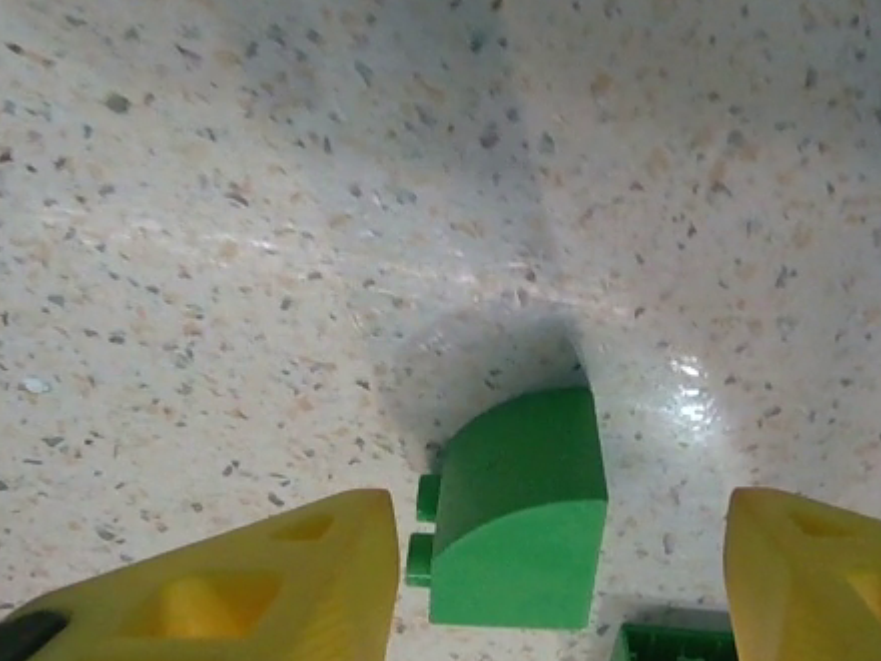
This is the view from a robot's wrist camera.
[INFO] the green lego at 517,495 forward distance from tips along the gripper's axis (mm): 32
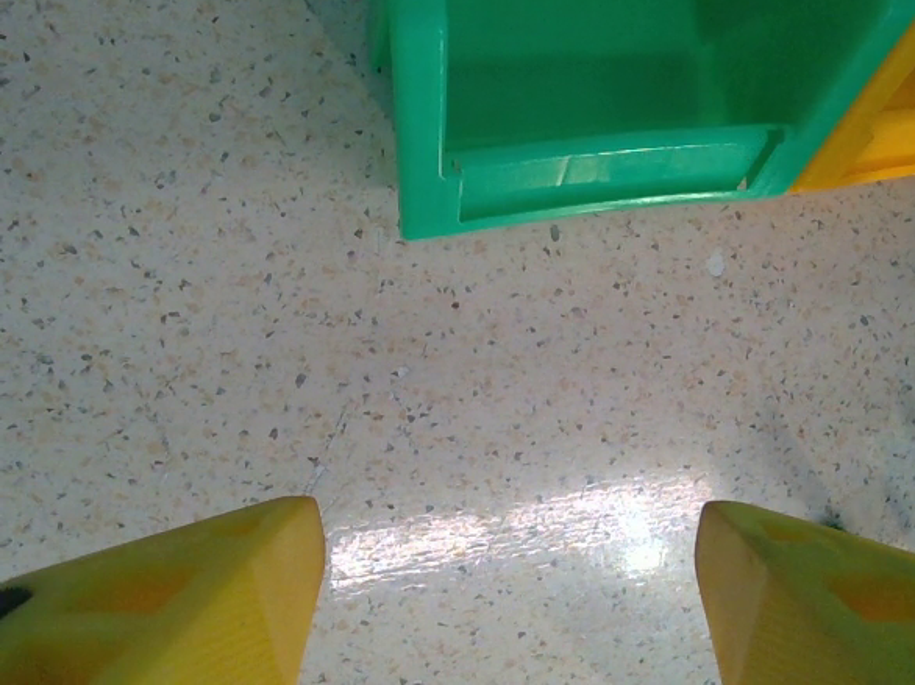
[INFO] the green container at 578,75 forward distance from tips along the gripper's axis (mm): 144
